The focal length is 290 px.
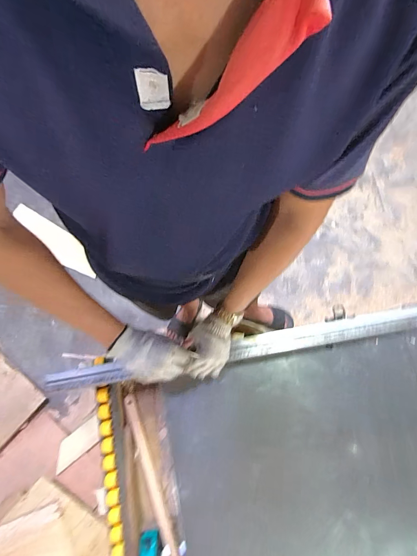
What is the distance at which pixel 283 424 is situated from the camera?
59.5cm

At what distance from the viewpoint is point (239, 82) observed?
0.18 meters

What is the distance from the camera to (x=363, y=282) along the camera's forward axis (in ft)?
4.44

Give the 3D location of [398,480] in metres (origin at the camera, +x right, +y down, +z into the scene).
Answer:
(0.396, 0.422, 0.535)

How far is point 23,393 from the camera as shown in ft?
3.98

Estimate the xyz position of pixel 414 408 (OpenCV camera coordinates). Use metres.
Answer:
(0.462, 0.294, 0.594)

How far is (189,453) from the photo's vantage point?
567 millimetres

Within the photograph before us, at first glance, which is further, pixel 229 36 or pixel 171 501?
pixel 171 501

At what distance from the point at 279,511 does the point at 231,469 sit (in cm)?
12.5

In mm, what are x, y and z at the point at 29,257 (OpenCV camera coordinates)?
(-236, -22, 405)

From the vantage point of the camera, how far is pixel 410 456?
554 millimetres

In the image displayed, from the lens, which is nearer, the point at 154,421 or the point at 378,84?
the point at 378,84

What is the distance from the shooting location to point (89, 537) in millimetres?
1017

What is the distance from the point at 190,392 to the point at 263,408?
0.17 meters

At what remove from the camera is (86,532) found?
1.02 meters

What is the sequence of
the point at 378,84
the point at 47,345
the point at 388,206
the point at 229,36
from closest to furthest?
1. the point at 229,36
2. the point at 378,84
3. the point at 47,345
4. the point at 388,206

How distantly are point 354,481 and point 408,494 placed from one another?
0.361ft

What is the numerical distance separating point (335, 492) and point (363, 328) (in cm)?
34.7

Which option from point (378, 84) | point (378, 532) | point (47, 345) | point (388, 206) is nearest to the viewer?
point (378, 84)

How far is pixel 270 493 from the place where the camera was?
552mm

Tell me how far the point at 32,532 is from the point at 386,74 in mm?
1553
